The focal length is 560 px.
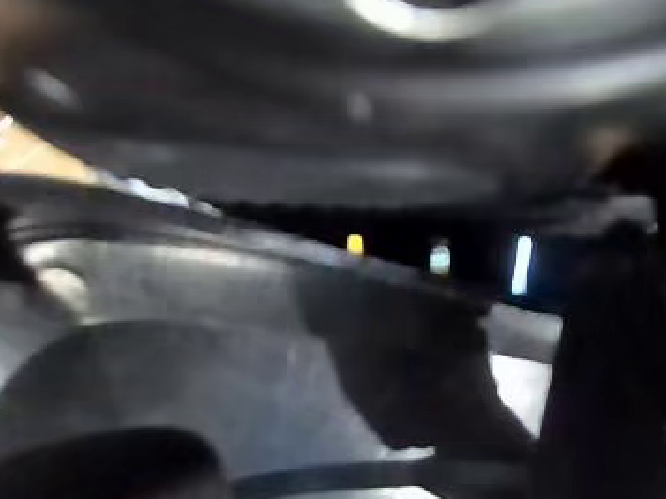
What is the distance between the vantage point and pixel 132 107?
0.048 metres

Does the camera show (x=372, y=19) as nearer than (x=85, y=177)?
Yes

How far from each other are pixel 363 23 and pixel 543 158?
0.059ft

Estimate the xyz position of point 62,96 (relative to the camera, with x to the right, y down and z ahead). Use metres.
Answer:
(-0.020, -0.011, 0.049)

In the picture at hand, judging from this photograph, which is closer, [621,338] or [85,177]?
[621,338]

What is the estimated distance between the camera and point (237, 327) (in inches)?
3.85

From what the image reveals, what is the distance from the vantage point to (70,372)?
110mm

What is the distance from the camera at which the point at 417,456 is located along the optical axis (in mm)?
111

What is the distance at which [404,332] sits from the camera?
3.73 inches

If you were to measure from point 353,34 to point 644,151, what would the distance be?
0.082 feet

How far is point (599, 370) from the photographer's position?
4.6 cm

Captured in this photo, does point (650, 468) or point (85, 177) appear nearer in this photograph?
point (650, 468)

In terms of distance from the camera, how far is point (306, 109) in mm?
45

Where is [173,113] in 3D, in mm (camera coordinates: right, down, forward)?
(-12, -10, 48)

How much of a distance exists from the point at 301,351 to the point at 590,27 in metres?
0.071

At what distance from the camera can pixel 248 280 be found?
95mm
